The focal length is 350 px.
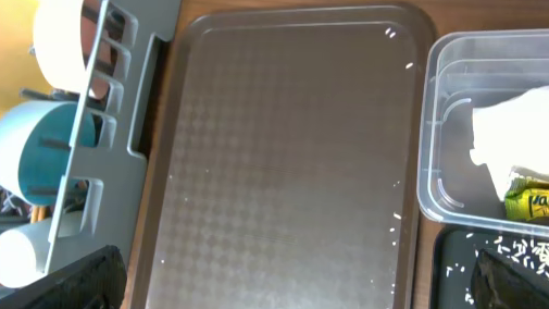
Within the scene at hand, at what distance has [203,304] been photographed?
1.268ft

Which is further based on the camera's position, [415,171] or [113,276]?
[415,171]

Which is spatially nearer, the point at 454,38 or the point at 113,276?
the point at 113,276

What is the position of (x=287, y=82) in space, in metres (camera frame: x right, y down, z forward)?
(0.015, -0.080, 0.390)

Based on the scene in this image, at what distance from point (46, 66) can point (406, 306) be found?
1.402ft

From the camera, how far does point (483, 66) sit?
11.76 inches

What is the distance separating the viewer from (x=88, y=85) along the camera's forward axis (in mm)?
364

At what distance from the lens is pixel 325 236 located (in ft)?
1.145

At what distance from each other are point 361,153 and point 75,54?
301mm

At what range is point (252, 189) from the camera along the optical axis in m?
0.387

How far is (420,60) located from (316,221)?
0.623ft

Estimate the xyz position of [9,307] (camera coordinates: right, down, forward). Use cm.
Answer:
(-4.7, 2.7, 6.5)

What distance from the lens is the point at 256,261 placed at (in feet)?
1.221

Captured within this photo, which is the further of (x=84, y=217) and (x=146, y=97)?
(x=146, y=97)

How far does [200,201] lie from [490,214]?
29.4 centimetres

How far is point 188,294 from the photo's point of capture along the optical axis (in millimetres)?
395

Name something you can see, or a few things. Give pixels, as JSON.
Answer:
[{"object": "clear tub", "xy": [449, 119]}]

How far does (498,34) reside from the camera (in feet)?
0.843
